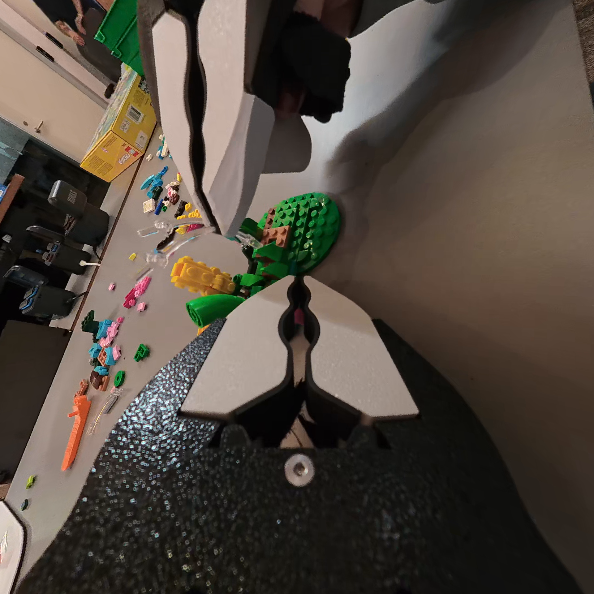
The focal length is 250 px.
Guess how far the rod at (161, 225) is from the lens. 310 millimeters.
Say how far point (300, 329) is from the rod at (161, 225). 257 millimeters.
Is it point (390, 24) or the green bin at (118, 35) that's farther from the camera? The green bin at (118, 35).
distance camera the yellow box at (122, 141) 482 millimeters.
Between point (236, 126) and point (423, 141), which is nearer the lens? Point (236, 126).
